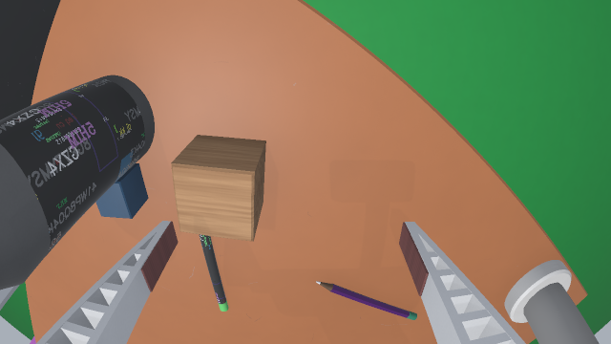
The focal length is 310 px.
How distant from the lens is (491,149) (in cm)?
116.5

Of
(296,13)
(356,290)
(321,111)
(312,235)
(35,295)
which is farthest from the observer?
(35,295)

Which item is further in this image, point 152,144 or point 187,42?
point 152,144

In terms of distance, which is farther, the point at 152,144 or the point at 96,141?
the point at 152,144

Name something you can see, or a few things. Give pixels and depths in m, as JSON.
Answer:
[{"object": "bottle", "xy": [64, 164], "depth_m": 0.107}, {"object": "pen", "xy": [214, 271], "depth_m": 0.245}, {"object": "cube", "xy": [220, 186], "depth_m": 0.161}, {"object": "pencil", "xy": [368, 300], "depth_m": 0.262}]

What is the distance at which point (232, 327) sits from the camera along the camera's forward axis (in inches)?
11.69

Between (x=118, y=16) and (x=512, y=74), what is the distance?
4.348 feet

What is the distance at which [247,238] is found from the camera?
17.7 centimetres

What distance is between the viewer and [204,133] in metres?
0.20

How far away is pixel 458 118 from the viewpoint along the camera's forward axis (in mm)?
1111

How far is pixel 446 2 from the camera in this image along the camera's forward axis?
91.0 cm

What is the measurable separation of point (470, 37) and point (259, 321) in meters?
1.16

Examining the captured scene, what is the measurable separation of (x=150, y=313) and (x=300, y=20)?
336 mm

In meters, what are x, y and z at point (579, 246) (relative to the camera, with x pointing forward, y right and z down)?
(1.449, 1.873, 0.505)

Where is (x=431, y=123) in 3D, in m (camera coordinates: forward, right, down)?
(0.191, 0.084, -0.032)

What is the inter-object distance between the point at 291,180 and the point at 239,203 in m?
0.06

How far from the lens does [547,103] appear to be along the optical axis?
3.454ft

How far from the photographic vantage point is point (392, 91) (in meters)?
0.18
